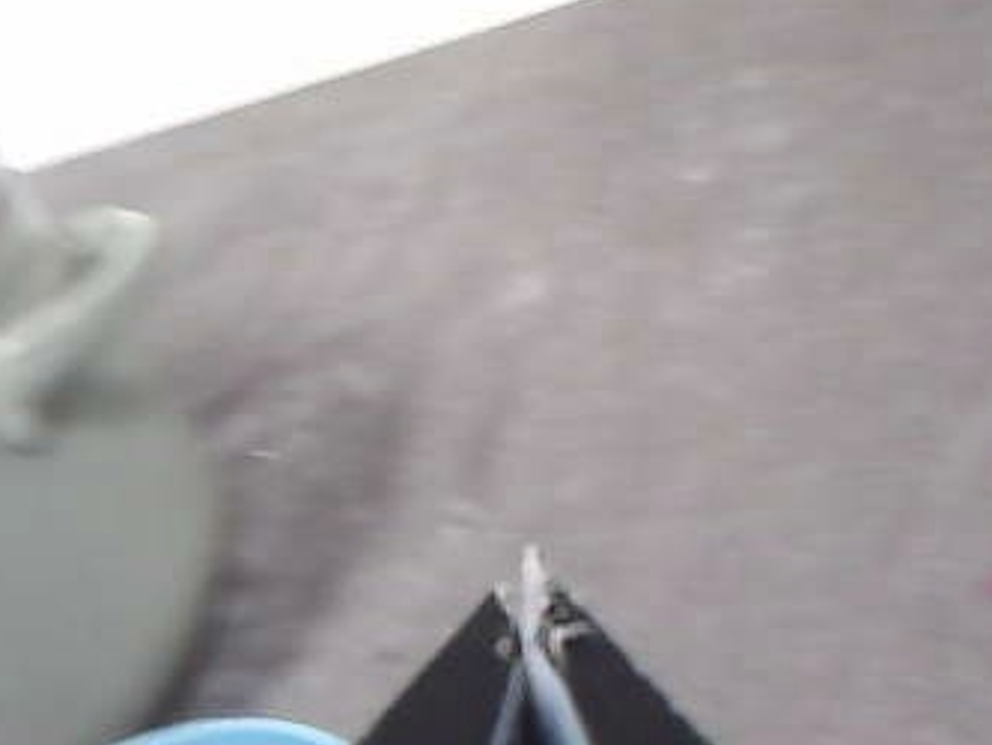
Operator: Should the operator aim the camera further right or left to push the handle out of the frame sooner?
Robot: right
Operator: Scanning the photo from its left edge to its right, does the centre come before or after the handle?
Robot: after
